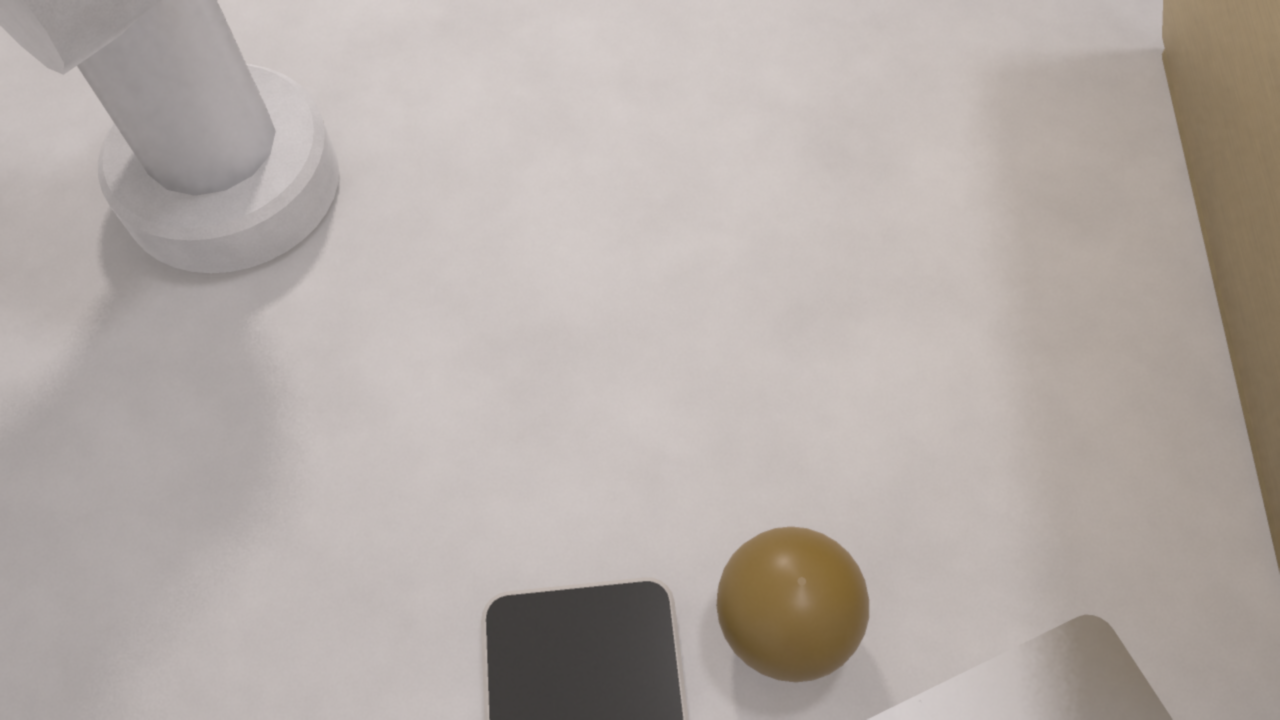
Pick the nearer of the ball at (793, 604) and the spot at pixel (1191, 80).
the ball at (793, 604)
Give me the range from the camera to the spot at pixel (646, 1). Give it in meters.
0.592 m
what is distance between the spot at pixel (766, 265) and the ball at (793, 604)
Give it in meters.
0.185 m
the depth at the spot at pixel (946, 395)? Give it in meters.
0.478 m
